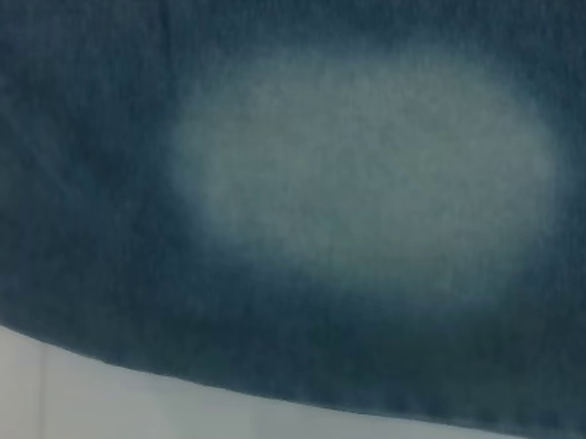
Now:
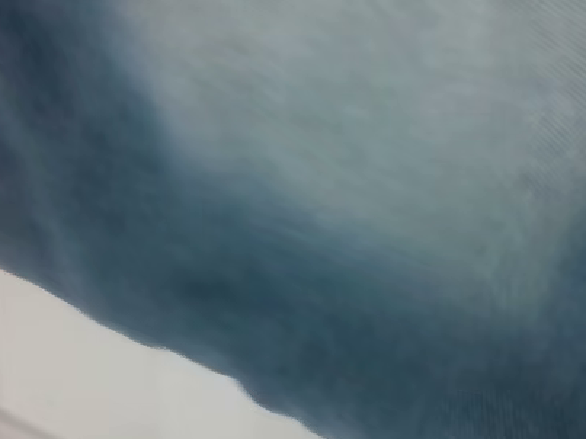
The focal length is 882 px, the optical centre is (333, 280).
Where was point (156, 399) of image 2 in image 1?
out of view
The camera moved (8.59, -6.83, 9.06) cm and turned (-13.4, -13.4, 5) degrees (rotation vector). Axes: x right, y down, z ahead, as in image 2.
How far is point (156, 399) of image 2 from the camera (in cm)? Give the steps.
In image 1: out of view, so can't triangulate
Depth ≈ 36.4 cm
